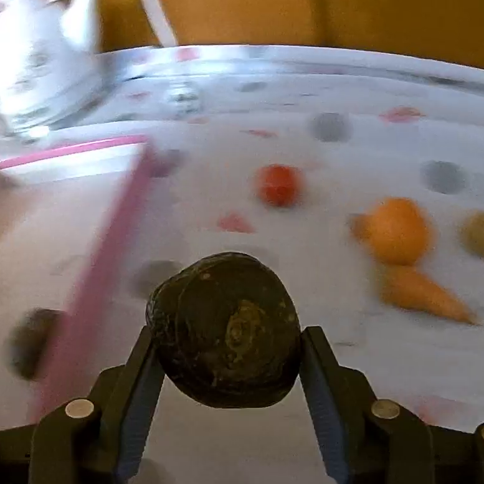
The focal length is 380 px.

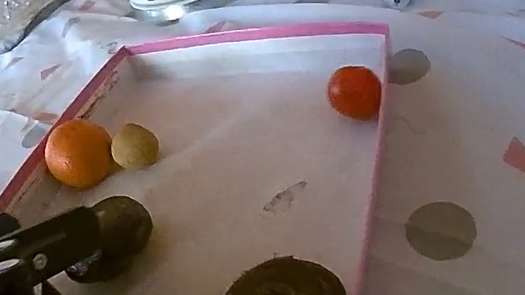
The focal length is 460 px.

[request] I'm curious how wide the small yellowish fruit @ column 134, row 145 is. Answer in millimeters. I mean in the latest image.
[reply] 25 mm, roughly.
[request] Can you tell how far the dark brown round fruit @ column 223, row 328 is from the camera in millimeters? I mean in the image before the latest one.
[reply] Approximately 104 mm.
